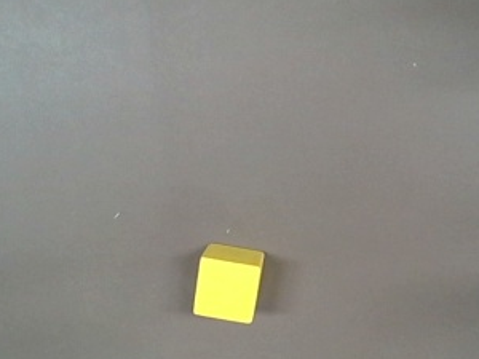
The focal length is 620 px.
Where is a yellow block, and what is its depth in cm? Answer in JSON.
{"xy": [227, 270], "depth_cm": 49.5}
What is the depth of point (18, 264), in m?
0.558
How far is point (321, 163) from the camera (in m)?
0.522
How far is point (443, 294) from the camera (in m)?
0.532
